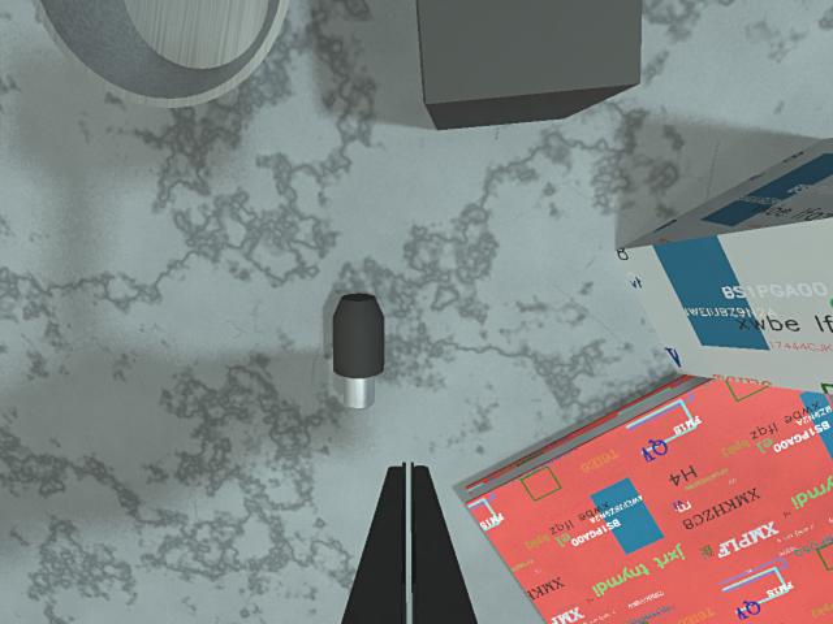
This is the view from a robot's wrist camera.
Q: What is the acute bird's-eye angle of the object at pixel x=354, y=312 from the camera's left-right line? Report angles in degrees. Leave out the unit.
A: 89
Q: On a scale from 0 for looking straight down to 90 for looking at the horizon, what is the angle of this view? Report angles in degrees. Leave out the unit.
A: 15
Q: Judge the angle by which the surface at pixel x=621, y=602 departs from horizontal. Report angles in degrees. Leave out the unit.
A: 0
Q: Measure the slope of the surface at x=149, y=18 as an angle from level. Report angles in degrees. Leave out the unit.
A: 0
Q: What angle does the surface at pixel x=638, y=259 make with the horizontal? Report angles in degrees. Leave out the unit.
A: 62
